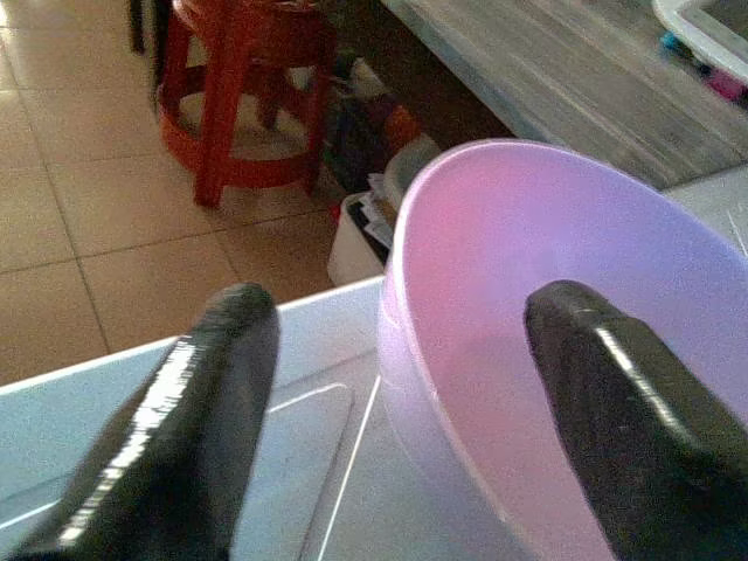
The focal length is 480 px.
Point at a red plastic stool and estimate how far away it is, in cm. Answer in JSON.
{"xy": [255, 40], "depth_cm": 82.1}
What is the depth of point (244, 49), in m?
0.82
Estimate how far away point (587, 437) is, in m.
0.08
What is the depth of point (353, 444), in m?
0.13
